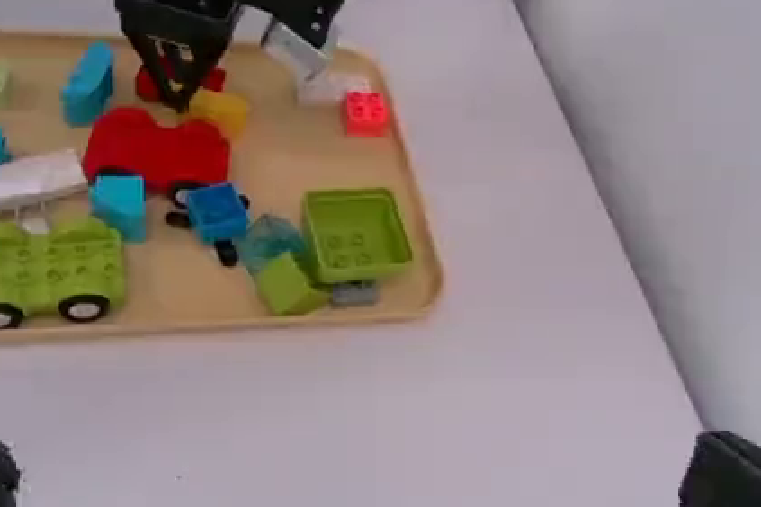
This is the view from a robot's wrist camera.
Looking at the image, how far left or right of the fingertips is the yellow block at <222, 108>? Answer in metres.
My estimate is 0.096 m to the left.
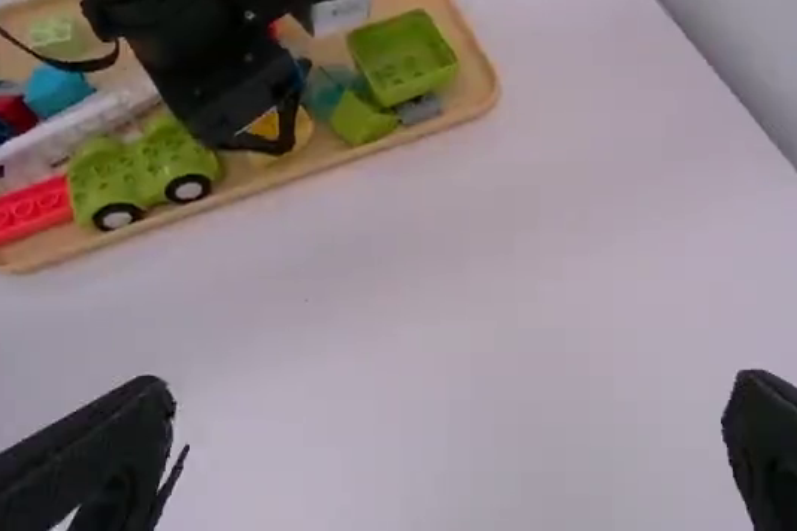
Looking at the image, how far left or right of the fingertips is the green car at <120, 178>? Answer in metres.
My estimate is 0.219 m to the left.
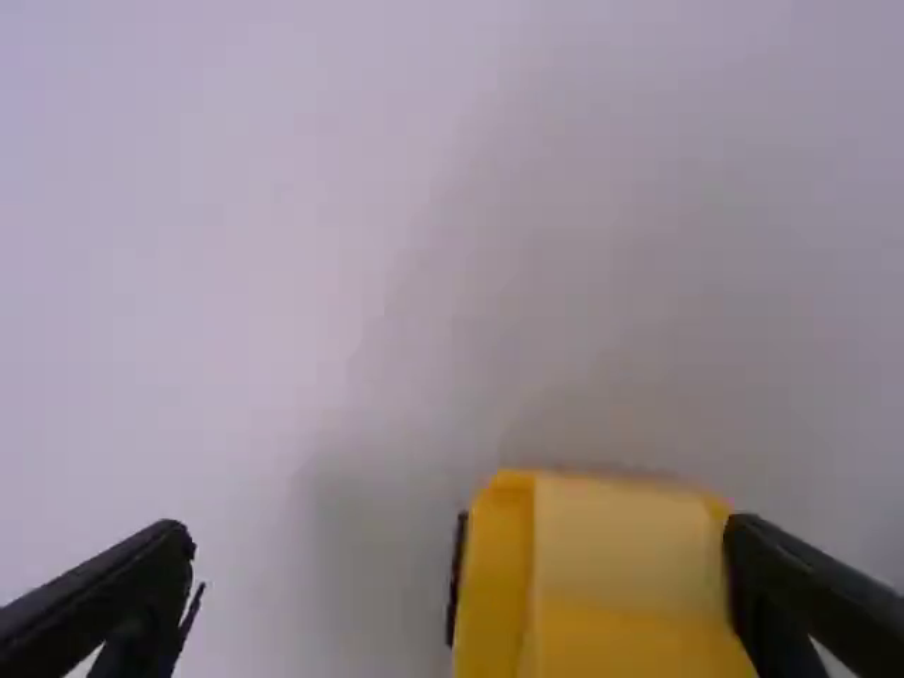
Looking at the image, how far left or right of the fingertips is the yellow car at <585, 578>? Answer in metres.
My estimate is 0.020 m to the right.
